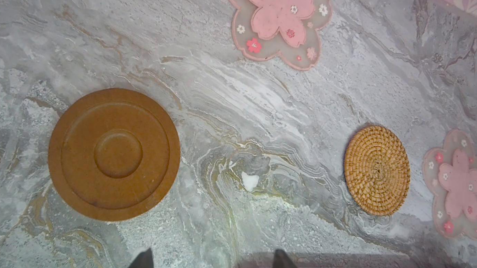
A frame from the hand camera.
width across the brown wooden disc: 4.3 inches
